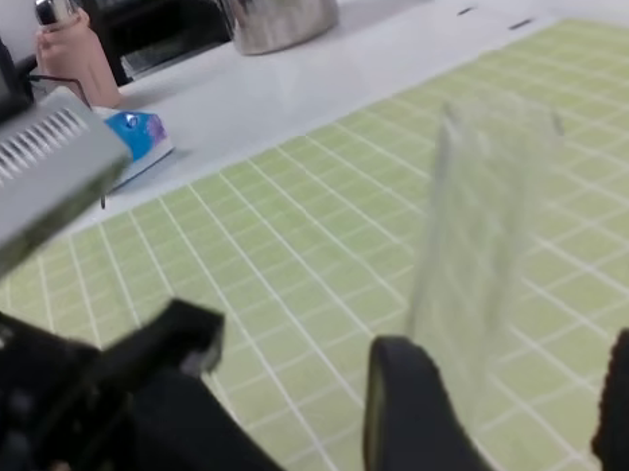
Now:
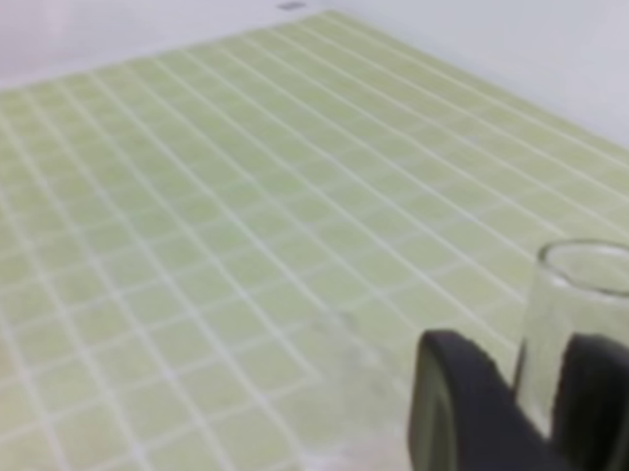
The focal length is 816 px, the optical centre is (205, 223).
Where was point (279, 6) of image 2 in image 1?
[510, 27]
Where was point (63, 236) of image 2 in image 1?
[350, 263]
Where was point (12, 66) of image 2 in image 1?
[264, 132]
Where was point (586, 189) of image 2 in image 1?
out of view
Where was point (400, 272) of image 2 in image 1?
out of view
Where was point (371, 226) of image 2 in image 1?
out of view
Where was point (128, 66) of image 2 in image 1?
[371, 111]
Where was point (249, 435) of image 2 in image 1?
[579, 411]
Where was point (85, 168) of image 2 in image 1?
[354, 204]
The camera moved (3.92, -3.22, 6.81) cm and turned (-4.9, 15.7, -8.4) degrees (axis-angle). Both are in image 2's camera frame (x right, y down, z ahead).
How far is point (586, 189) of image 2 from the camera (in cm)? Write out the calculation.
Match in image 1: out of view, so can't triangulate
Depth by eye ~ 65.6 cm
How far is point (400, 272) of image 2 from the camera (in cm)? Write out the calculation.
Match in image 1: out of view, so can't triangulate
Depth by eye ~ 57.8 cm
